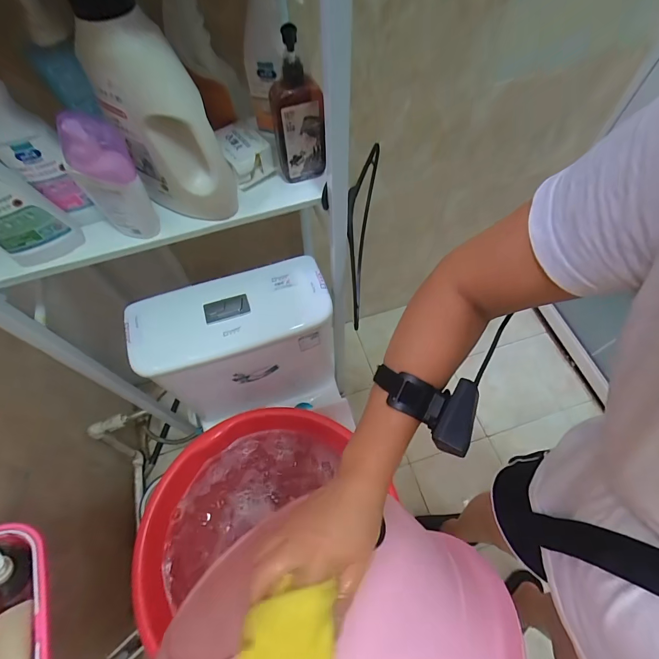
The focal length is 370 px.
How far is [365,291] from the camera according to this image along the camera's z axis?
1.55m

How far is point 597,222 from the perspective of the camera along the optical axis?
8.77 inches

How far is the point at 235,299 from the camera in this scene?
70.9 cm

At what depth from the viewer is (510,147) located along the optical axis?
1113 millimetres

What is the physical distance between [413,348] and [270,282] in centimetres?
44.0

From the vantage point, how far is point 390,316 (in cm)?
156.6

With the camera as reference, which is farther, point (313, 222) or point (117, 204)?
point (313, 222)

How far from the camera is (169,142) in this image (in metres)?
0.45

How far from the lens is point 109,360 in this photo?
4.065 ft

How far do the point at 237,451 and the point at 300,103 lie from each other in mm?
667

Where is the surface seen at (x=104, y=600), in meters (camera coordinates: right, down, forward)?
(-0.593, 0.714, 0.968)

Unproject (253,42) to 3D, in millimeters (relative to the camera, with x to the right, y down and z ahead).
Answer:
(-100, -377, 482)

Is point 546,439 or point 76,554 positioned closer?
point 76,554

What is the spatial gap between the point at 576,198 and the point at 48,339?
745 mm

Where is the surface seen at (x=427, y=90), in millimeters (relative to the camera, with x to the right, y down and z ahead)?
(224, -548, 841)

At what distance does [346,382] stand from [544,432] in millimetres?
750

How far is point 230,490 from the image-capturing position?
76.8cm

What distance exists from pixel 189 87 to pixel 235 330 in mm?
386

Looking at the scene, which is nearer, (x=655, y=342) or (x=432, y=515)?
(x=655, y=342)

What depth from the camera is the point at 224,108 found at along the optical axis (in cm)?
60.0

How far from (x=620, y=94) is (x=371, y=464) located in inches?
54.23

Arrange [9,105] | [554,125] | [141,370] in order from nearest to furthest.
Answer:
[9,105] < [141,370] < [554,125]

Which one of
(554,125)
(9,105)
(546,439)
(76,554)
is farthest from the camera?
(546,439)
